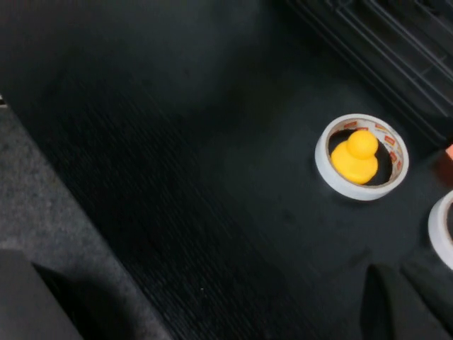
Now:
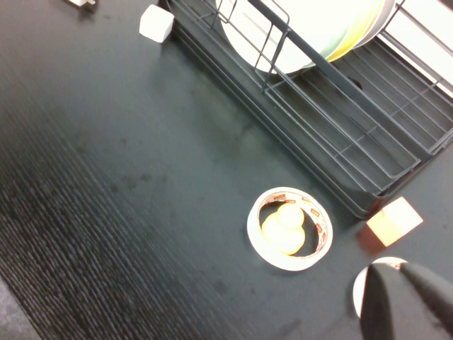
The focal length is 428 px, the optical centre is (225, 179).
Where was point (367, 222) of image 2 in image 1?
[446, 151]
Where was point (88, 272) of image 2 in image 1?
[159, 200]
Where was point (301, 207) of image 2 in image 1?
[375, 134]
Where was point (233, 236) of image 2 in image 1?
[301, 167]
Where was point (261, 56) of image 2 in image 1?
out of view
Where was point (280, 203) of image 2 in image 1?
[351, 131]
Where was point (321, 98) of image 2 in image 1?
[399, 15]
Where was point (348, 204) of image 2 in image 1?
[427, 131]
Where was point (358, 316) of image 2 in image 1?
[433, 246]
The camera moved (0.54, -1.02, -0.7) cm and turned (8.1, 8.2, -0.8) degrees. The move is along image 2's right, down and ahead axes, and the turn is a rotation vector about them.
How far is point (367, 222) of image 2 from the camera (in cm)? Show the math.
Match in image 1: (446, 151)
Lens distortion: small
Without the rotation = (446, 151) rotated by (-8.1, -8.2, 0.8) degrees = (373, 214)
Disparity in y = 214 - 222 = -8 px, too small to triangulate
Estimated depth ≈ 50.7 cm
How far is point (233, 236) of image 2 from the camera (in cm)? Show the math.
Match in image 1: (301, 167)
Lens distortion: small
Without the rotation = (301, 167) rotated by (-8.1, -8.2, 0.8) degrees = (239, 228)
Disparity in y = 228 - 236 = -8 px, too small to triangulate
Estimated depth ≈ 46.4 cm
